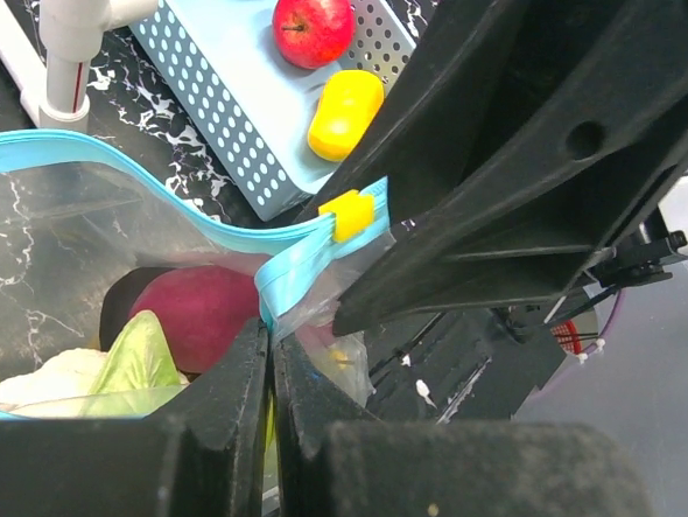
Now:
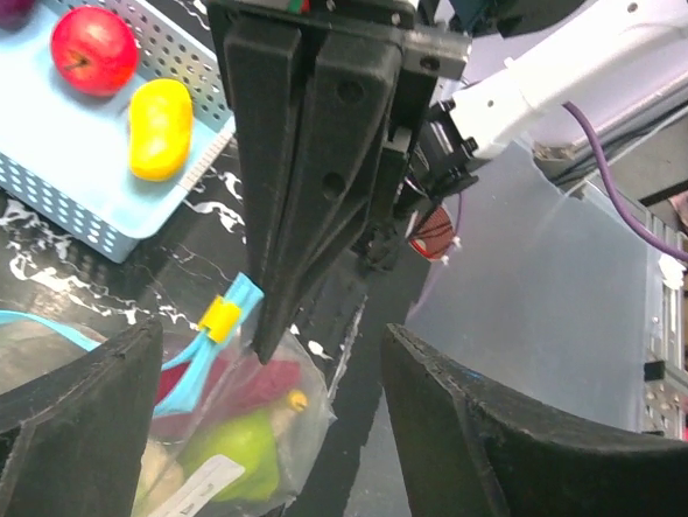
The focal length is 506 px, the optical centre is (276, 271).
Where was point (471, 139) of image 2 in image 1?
[680, 233]
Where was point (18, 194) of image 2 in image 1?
[198, 121]
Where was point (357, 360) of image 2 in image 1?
[461, 416]
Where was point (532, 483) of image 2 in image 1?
on the gripper
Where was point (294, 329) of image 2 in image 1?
[406, 360]
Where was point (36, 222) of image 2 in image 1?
[203, 154]
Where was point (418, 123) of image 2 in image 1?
moved
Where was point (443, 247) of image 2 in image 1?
[582, 348]
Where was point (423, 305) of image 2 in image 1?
[546, 394]
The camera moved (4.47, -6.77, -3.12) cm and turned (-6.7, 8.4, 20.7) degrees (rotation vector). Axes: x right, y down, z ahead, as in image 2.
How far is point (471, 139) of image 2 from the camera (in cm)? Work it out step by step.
Same point in image 1: (680, 233)
Lens distortion: too large to triangulate
Estimated depth ~ 47.7 cm
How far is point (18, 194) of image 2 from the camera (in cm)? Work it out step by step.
Same point in image 1: (198, 121)
Lens distortion: small
With the camera's turn undone = (198, 121) rotated by (6.7, -8.4, -20.7) degrees = (52, 102)
Shift in y = 102 - 194 = -92 px
Pixels from centre = 102 - 271 = -169 px
Depth = (focal length * move down - pixels from centre * move ahead) / shift = (506 * (-6.77) - (-169) * (-3.12)) / (-92) = (-3425.62 - 527.28) / (-92) = -3952.9 / (-92) = 43.0 cm
